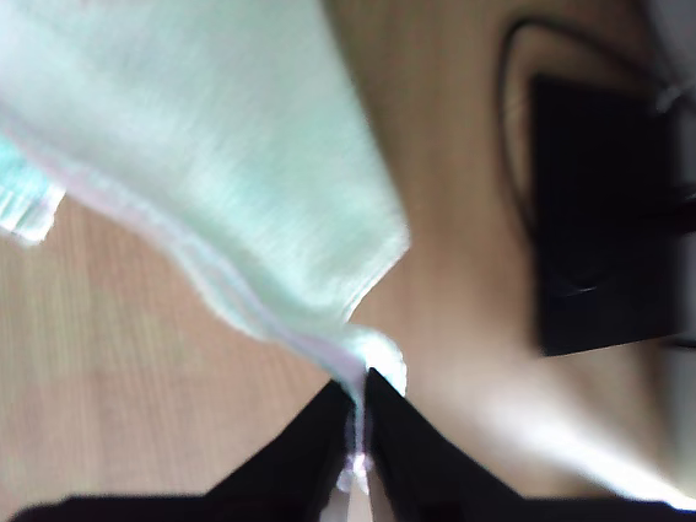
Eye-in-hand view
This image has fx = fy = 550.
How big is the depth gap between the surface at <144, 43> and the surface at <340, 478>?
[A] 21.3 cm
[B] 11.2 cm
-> [B]
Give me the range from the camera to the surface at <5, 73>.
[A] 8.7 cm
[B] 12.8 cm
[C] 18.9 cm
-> [C]
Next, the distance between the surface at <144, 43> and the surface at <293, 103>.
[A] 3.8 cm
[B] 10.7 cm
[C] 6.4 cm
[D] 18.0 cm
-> [C]
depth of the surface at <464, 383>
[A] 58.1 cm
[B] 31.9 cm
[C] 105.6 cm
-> [B]
